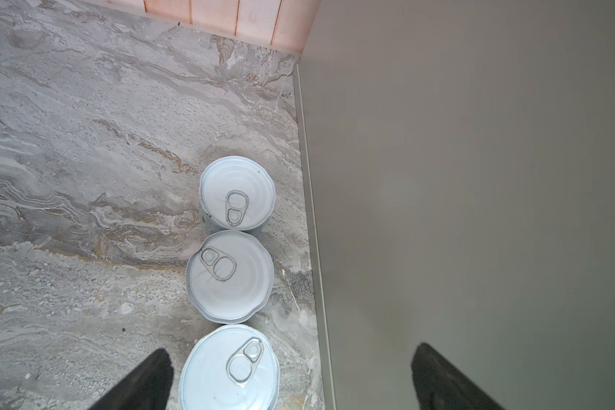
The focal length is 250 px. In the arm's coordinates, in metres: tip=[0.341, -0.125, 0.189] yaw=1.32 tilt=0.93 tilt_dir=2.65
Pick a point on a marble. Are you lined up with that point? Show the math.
Marble: at (99, 101)
Going straight down, the gripper lands at: (244, 350)
Gap right in the image ≈ -0.181 m
Gap up in the image ≈ 0.250 m
Image right, in the arm's axes = (cos(yaw), sin(yaw)) = (cos(1.32), sin(1.32)) = (0.248, 0.969)
Image up, in the arm's axes = (-sin(yaw), cos(yaw)) = (-0.969, 0.248)
Move = gap right * image right + gap up * image up = -0.181 * (0.248, 0.969) + 0.250 * (-0.969, 0.248) = (-0.287, -0.113) m
Goal = tip + move = (0.341, -0.125) + (-0.287, -0.113) = (0.054, -0.238) m
Length of the move = sqrt((-0.287)^2 + (-0.113)^2) = 0.308 m
Lined up (within 0.02 m)? 0.308 >= 0.02, so no
